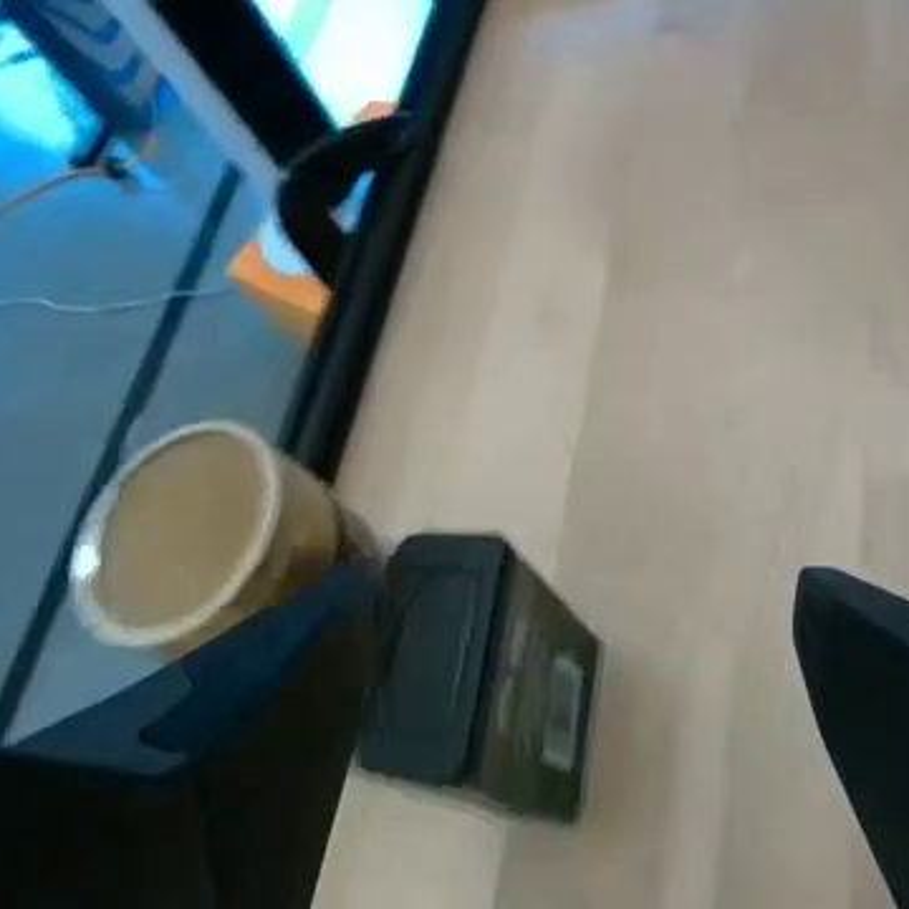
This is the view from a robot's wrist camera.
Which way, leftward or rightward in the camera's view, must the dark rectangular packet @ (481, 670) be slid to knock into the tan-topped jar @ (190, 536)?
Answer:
leftward
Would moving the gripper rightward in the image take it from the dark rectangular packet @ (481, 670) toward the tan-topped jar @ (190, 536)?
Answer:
no
